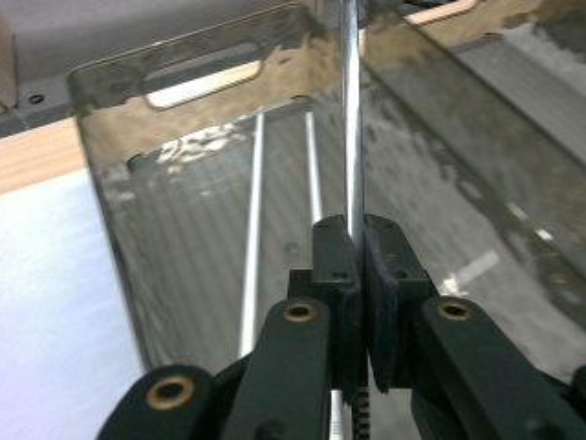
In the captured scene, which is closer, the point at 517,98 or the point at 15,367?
the point at 15,367

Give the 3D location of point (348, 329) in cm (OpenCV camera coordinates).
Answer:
(1.1, 2.2, 7.8)

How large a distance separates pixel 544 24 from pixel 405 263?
1.147ft

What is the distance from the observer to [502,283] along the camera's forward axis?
0.597 feet

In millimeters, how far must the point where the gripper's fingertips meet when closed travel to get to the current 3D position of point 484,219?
96

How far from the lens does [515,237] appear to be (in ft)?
0.534

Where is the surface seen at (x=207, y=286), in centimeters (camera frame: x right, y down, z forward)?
(-4.8, 3.8, 23.2)

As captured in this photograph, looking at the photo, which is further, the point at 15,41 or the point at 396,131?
the point at 15,41

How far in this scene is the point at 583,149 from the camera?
0.272 metres

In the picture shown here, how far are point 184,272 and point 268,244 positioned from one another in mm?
52

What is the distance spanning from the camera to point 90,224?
26.9 cm

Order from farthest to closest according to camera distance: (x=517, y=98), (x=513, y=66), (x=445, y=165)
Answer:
(x=513, y=66), (x=517, y=98), (x=445, y=165)

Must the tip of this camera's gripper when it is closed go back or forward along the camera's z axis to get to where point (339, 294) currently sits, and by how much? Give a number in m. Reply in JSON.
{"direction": "back", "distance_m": 0.035}

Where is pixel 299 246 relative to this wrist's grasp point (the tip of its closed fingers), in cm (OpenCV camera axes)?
(-1.3, 0.9, 13.0)

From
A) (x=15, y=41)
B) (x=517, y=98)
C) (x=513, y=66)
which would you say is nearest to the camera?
(x=517, y=98)

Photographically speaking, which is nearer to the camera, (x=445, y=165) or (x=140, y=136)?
(x=445, y=165)

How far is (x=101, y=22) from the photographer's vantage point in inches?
69.15

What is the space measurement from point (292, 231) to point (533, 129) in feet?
0.470

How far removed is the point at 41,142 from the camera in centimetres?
35.2

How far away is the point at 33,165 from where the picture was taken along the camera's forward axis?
0.335 metres

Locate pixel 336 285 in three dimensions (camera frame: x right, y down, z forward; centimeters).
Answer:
(0.9, 1.3, 7.8)

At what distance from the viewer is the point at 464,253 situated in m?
0.202

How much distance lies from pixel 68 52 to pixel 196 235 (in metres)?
1.752

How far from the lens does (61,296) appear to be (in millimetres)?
239

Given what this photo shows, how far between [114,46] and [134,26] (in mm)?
157

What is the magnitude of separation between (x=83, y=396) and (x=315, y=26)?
0.253m

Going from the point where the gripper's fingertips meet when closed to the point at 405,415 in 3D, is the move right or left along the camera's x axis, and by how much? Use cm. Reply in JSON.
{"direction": "right", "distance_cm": 3.6}
